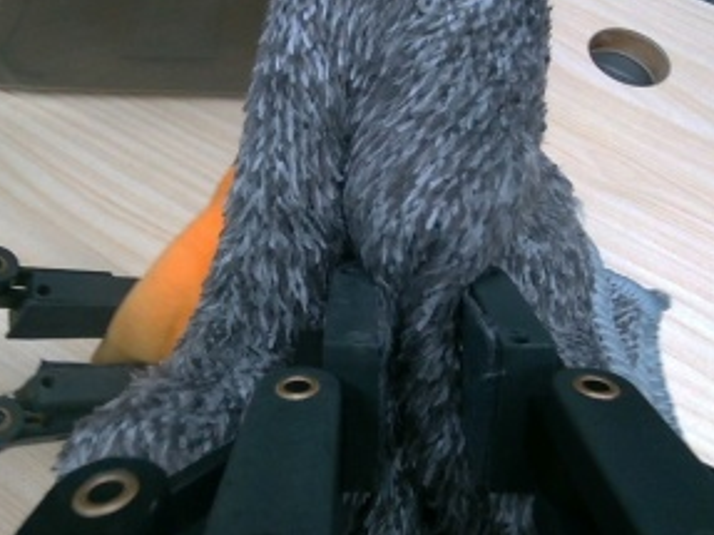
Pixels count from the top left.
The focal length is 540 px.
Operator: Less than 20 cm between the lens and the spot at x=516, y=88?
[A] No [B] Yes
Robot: B
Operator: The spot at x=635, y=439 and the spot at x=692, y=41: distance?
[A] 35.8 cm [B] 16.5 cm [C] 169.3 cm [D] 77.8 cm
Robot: A
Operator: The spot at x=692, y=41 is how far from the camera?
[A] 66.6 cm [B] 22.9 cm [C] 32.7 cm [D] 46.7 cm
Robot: C
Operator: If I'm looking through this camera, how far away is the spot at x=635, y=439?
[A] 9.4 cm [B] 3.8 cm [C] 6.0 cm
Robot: C
